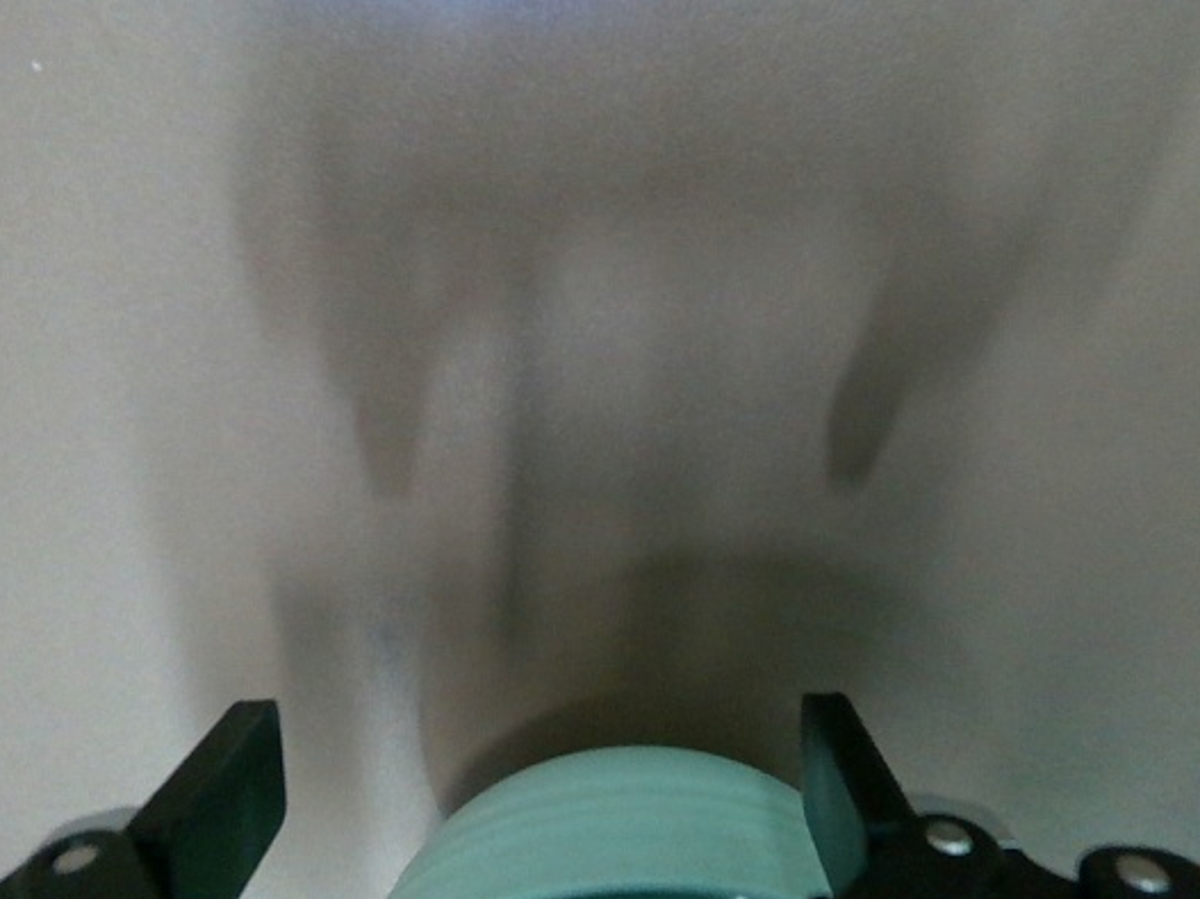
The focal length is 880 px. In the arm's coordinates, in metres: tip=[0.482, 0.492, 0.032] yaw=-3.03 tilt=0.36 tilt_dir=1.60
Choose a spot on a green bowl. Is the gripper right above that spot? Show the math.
Green bowl: at (622, 836)
Going straight down, the gripper lands at: (557, 593)
Offset right in the picture ≈ 0.014 m
Offset up in the picture ≈ -0.017 m
Picture right, in the arm's axes = (cos(yaw), sin(yaw)) = (cos(-3.03), sin(-3.03)) = (-0.994, -0.111)
Picture up, in the arm's axes = (-sin(yaw), cos(yaw)) = (0.111, -0.994)
Move = offset right * picture right + offset up * picture up = 0.014 * (-0.994, -0.111) + (-0.017) * (0.111, -0.994) = (-0.016, 0.015) m
Target = tip + move = (0.482, 0.492) + (-0.016, 0.015) = (0.466, 0.507) m
Length of the move = sqrt((-0.016)^2 + 0.015^2) = 0.022 m
Lined up (within 0.02 m)? 0.022 >= 0.02, so no
